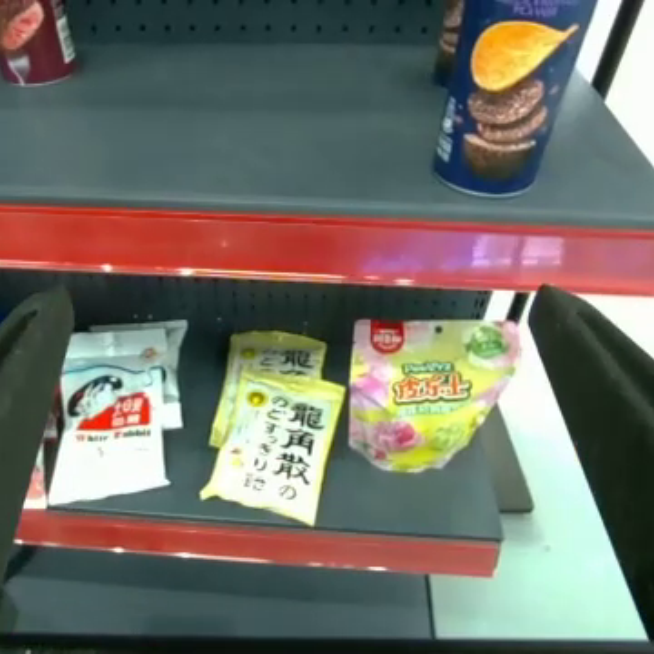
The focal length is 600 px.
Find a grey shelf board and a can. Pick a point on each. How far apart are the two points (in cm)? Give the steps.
Grey shelf board: at (195, 128), depth ~ 43.3 cm
Can: at (522, 35), depth ~ 29.9 cm
Gap in the image plane ~ 17.7 cm
Depth gap = 43.3 - 29.9 = 13.4 cm
Distance = sqrt(gap in the image plane**2 + depth gap**2) = sqrt(17.7**2 + 13.4**2) = 22.2 cm
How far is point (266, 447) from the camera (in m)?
0.70
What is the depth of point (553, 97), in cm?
32.2
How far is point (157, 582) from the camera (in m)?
1.00
